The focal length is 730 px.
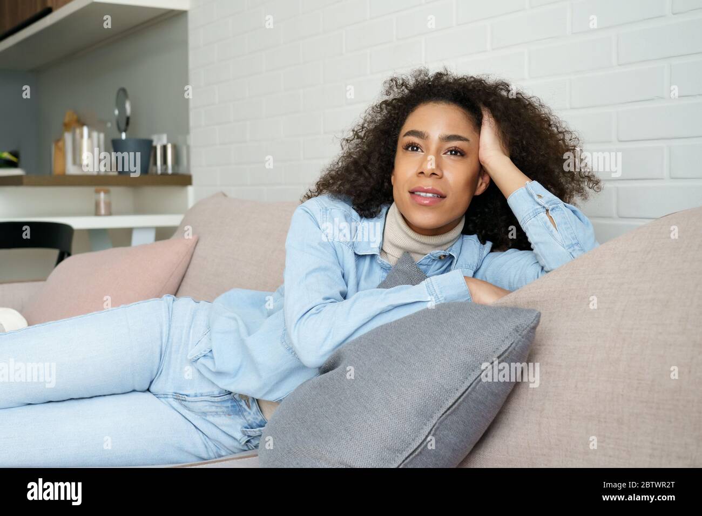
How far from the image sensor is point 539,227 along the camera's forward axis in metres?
1.44

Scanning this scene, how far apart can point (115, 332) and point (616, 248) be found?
99cm

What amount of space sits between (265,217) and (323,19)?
3.45ft

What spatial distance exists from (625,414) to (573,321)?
17 centimetres

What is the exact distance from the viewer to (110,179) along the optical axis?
11.6 feet

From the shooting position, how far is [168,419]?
57.1 inches

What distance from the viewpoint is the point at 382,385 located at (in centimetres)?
103

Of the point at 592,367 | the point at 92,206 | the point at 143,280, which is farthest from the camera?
the point at 92,206

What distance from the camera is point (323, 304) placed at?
52.9 inches

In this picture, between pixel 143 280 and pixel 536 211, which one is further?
pixel 143 280

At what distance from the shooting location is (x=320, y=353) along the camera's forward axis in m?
1.26

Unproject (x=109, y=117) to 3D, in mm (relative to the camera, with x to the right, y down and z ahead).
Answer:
(-1528, -888, 4641)

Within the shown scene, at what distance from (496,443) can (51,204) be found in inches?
117

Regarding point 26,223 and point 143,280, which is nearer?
point 143,280

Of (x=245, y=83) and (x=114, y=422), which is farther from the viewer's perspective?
(x=245, y=83)

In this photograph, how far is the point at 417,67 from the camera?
244cm

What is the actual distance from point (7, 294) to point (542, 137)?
181 cm

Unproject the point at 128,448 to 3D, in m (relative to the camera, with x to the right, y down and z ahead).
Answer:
(-0.42, 0.36, 1.38)

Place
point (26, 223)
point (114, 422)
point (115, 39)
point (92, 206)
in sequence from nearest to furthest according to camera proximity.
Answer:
point (114, 422) < point (26, 223) < point (92, 206) < point (115, 39)

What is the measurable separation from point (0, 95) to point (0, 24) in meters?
1.23

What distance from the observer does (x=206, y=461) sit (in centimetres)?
134

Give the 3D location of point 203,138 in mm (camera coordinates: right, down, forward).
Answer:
(-732, -593, 3631)

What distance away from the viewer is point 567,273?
1134mm
